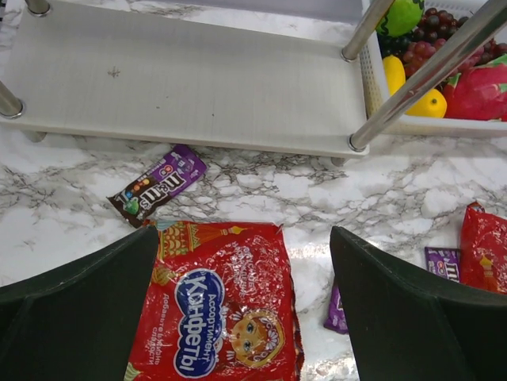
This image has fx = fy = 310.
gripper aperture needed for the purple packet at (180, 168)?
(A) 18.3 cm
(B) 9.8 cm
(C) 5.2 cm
(C) 5.2 cm
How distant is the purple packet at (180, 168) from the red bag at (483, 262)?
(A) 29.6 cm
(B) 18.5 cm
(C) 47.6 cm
(C) 47.6 cm
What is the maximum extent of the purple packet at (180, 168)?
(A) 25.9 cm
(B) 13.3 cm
(B) 13.3 cm
